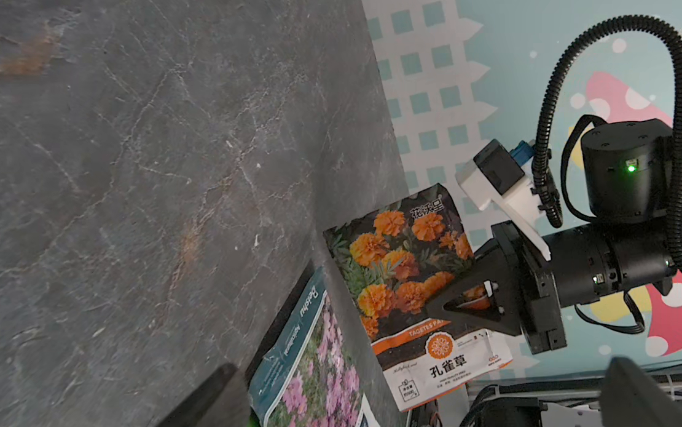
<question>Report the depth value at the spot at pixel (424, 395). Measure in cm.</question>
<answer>about 36.0 cm</answer>
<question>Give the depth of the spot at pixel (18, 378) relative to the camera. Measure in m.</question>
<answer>about 0.165 m</answer>
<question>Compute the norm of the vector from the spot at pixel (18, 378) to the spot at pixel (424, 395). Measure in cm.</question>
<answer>about 27.7 cm</answer>
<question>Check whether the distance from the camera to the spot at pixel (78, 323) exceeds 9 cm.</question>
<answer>yes</answer>
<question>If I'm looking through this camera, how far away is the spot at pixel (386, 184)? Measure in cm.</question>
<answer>about 54.8 cm</answer>
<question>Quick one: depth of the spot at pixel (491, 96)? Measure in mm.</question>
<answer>about 591 mm</answer>
